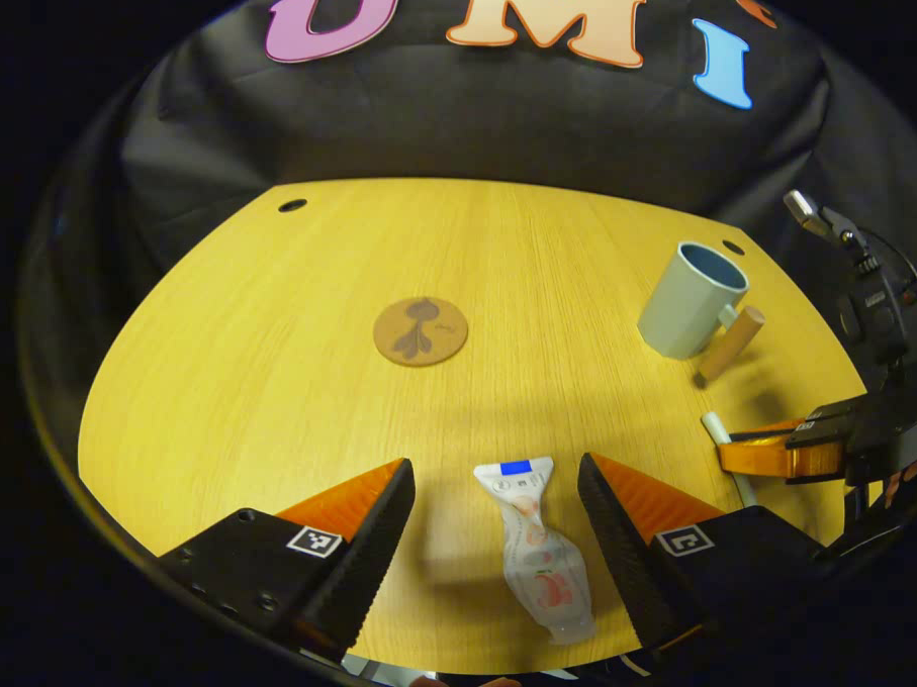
- If the round brown coaster at [420, 330] stays put, which way does the wooden peg handle go to reach it, right or left?
= left
- So to get the white toothpaste tube to the round brown coaster at [420, 330], are we moving it closer to the camera or farther from the camera?
= farther
- Considering only the image's vertical axis, to reach the wooden peg handle, which way does the white toothpaste tube need to move?
= up
